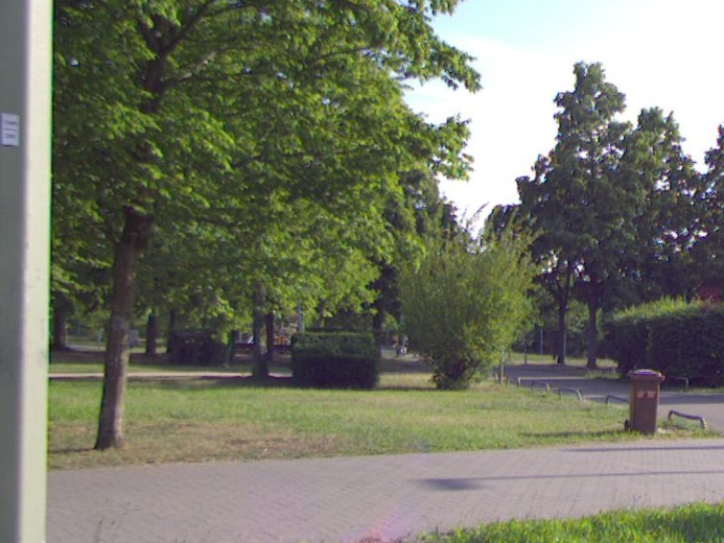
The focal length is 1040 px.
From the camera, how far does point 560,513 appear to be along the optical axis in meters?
8.01

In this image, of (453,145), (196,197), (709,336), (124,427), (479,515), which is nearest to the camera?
(479,515)

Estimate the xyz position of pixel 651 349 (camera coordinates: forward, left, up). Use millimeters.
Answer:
(32462, -9285, -2375)

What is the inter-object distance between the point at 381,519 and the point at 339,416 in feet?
29.9

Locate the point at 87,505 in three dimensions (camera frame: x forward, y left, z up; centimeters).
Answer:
(808, 199, -168)

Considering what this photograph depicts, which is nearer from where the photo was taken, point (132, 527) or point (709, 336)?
point (132, 527)

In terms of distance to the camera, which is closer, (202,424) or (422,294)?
(202,424)

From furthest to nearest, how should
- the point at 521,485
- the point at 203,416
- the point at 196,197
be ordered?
the point at 203,416
the point at 196,197
the point at 521,485

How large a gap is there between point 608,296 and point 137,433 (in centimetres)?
3470

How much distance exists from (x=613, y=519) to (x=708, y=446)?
5.89 metres

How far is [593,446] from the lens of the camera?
12445 millimetres

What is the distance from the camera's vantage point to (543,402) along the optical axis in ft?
71.8

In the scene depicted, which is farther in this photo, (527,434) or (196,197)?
(527,434)

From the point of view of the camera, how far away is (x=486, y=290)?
2821 cm

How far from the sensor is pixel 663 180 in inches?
2167

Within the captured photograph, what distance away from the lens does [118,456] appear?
35.2 ft

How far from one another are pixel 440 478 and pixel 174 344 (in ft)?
109

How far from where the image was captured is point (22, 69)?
544cm

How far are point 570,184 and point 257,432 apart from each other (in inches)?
1360

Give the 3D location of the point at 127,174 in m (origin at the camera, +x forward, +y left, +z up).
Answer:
(10.32, 2.11, 0.84)

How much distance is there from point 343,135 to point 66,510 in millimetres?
5760

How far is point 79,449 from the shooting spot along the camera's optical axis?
38.3 ft

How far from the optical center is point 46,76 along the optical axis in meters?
5.51
